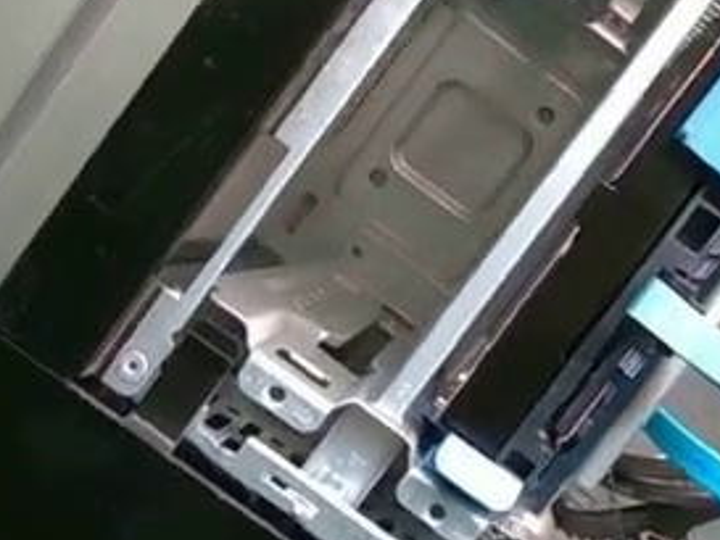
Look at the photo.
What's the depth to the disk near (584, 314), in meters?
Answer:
About 0.187 m.
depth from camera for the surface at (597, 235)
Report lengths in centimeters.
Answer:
Maybe 18.6 cm.
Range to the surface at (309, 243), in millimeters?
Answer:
Depth: 345 mm.
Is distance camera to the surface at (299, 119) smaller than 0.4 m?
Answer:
Yes.
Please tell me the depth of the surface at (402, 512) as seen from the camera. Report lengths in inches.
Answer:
Maybe 8.0 in.
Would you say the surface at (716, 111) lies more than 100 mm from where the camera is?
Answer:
Yes.
